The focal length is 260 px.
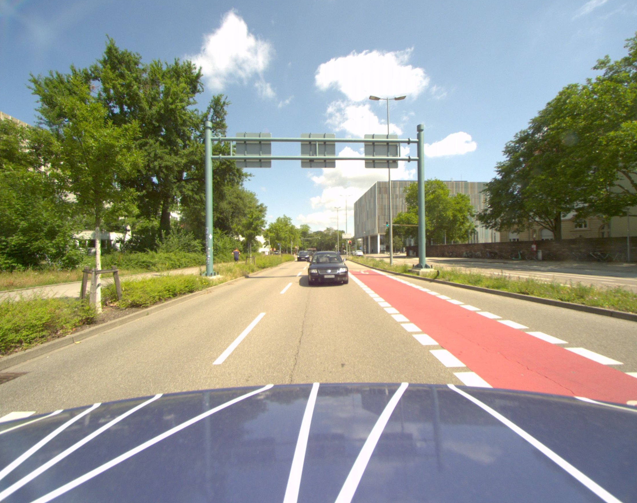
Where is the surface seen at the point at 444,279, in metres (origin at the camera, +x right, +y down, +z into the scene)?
(5.28, 1.18, 11.05)

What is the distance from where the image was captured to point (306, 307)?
24.9 ft

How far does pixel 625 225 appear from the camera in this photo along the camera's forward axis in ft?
94.6

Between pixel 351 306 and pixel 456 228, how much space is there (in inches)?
2138

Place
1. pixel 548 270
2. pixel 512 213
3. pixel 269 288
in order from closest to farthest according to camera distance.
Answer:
pixel 269 288 → pixel 548 270 → pixel 512 213

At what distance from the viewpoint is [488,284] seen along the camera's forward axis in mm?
9784

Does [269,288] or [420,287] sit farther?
[269,288]

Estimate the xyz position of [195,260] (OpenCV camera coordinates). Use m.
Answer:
(-10.68, 0.82, 22.51)

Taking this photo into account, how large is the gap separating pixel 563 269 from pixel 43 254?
116 feet

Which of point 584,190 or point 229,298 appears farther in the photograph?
point 584,190

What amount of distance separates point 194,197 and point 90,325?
18.7 m

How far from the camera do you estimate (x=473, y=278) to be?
1029 cm

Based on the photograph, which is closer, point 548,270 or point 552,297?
point 552,297

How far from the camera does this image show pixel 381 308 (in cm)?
716

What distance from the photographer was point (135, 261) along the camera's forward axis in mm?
17280

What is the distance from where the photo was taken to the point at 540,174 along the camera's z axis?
2460cm

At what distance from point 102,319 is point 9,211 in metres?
11.4

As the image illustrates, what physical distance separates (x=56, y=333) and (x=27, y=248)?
12.6 meters

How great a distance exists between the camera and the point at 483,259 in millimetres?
34409

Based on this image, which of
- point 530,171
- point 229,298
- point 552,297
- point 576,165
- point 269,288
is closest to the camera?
point 552,297

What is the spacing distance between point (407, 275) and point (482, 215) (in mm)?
25777

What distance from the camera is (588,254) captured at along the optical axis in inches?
990

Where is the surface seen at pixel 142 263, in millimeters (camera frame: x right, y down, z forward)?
(-11660, 827, 17250)
